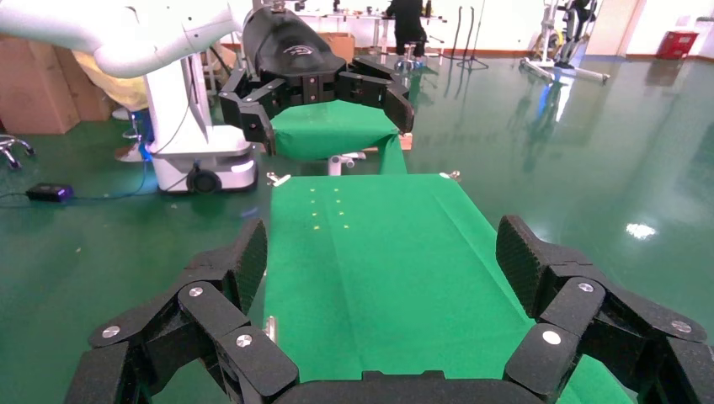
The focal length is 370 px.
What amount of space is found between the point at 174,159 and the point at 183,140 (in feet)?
0.347

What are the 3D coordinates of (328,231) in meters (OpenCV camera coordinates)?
(-0.075, 0.061, 0.902)

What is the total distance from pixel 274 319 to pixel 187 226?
125.1cm

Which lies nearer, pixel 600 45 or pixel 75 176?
pixel 75 176

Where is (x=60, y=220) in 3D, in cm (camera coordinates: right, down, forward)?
(-145.2, 6.8, 176.5)

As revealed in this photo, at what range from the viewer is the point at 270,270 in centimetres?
77.9

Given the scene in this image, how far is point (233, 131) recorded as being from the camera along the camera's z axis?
2098 mm

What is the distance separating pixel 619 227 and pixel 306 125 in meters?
1.640

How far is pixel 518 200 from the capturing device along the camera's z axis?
2.066 meters

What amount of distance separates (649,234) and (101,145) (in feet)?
10.869

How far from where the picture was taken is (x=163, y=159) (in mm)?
1837

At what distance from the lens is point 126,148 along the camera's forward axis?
2377mm

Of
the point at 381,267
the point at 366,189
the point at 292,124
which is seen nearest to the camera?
the point at 381,267

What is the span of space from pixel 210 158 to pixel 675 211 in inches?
99.10

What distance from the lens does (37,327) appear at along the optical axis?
124.6 cm

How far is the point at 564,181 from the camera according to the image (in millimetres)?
2245

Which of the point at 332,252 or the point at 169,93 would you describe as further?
the point at 169,93

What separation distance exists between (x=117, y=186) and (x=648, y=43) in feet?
21.400

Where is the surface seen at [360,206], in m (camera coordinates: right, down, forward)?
(0.004, 0.001, 1.000)

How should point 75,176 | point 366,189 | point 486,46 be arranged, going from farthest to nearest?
point 486,46
point 75,176
point 366,189

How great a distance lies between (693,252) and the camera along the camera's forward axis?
5.585 feet

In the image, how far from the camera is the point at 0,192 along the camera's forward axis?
197.1 cm
